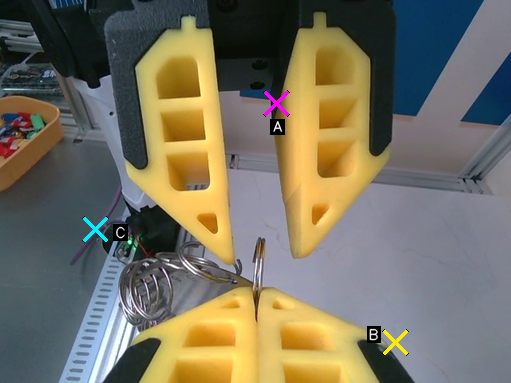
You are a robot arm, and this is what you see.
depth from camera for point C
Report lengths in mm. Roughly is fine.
586 millimeters
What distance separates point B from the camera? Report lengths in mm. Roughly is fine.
519 millimeters
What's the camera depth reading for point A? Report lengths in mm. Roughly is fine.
126 millimeters
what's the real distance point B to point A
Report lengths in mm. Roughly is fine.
538 millimeters
